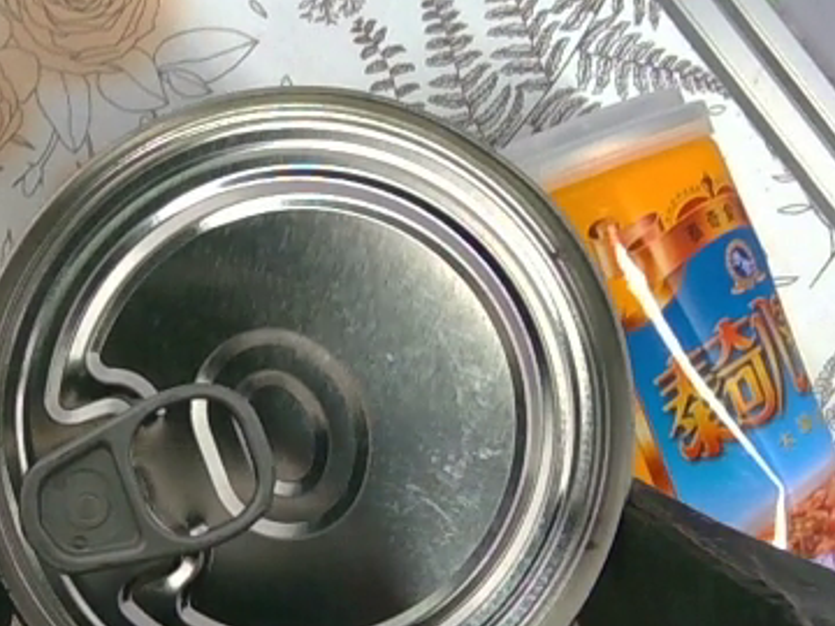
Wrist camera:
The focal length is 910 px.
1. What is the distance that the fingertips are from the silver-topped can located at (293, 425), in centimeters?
The silver-topped can located at (293, 425) is 4.0 centimeters away.
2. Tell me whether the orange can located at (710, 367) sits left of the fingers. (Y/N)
N
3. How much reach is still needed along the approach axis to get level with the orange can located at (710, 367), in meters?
I'd say 0.028 meters.
